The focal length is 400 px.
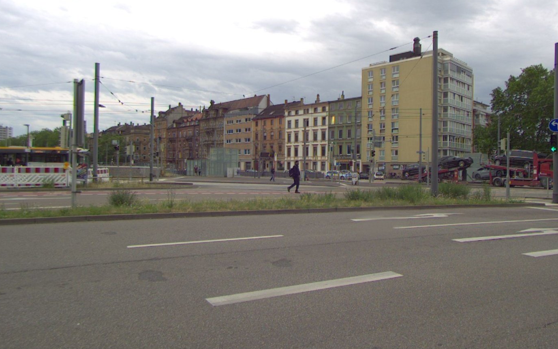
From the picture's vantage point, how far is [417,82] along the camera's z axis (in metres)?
76.4

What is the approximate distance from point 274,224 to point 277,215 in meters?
1.38

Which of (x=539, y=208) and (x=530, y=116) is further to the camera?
(x=530, y=116)

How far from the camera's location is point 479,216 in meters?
11.7

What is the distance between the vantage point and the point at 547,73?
71.4 metres

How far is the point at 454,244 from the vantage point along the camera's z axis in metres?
7.49

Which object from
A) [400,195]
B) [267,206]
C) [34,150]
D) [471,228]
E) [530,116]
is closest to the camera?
[471,228]

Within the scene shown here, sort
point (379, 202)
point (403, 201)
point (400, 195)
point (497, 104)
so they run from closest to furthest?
point (379, 202) < point (403, 201) < point (400, 195) < point (497, 104)

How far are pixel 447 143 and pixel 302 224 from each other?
76173mm

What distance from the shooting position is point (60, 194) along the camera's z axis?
51.4ft

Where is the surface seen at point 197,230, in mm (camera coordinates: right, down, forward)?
(-1670, 1088, 8181)

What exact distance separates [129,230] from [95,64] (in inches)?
757

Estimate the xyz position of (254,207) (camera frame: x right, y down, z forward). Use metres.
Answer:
(-0.68, 0.89, 11.18)

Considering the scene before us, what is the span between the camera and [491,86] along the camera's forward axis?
75822mm

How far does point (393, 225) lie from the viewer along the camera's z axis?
9473 mm

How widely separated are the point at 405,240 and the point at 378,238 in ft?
1.71

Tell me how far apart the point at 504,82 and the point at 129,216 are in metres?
80.1

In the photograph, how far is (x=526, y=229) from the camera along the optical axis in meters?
9.68

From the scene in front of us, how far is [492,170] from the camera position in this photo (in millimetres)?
45737

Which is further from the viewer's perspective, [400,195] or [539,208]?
[400,195]

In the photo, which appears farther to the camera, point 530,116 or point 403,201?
point 530,116

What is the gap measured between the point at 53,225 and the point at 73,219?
0.68 m

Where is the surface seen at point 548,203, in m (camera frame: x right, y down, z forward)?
(11.24, 1.17, 16.73)
